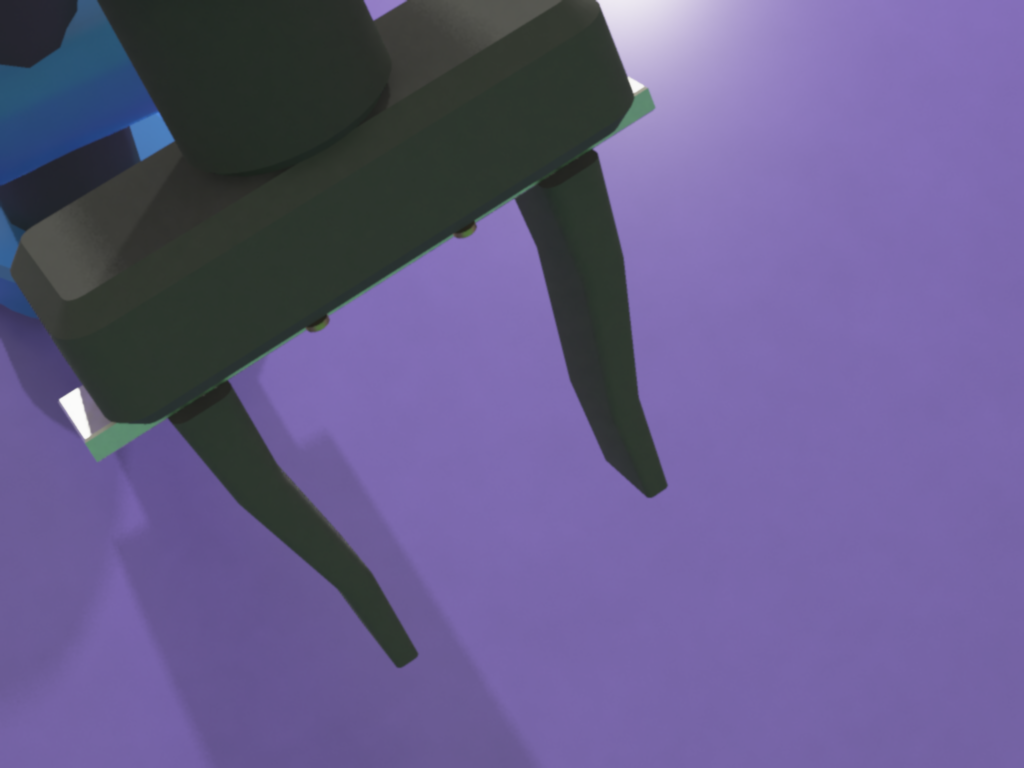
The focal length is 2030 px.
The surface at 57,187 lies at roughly 35 in from the camera.
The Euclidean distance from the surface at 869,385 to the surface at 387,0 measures 13 in.
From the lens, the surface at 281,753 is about 32 in away.
